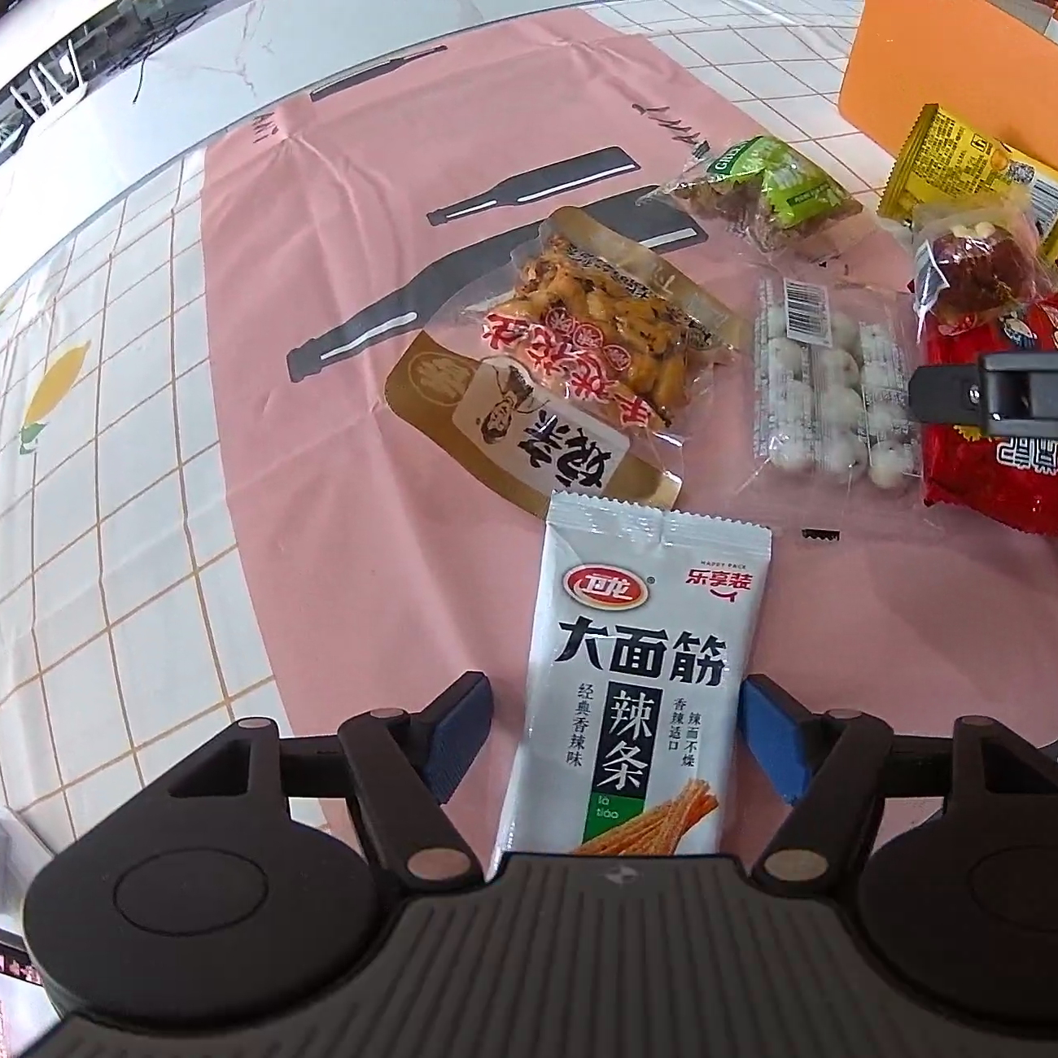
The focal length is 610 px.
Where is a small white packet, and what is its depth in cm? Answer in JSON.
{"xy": [647, 601], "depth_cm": 15.9}
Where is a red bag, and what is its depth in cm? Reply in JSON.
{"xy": [1035, 487], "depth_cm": 16.3}
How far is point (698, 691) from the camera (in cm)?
15.2
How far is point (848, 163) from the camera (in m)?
0.25
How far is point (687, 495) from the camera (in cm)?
17.8
